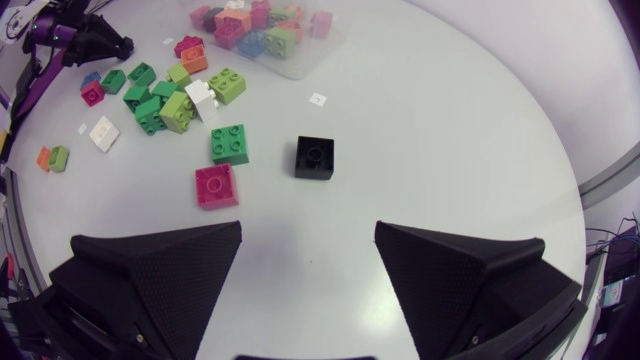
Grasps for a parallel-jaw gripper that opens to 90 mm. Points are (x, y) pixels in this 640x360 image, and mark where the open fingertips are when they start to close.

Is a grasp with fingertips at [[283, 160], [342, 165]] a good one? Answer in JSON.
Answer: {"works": true}

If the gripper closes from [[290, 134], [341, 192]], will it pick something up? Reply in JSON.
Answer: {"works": true}

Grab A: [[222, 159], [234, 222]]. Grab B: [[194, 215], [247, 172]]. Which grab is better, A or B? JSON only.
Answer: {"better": "B", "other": "blocked"}

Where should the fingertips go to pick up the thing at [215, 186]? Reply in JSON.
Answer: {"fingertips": [[191, 196], [249, 184]]}

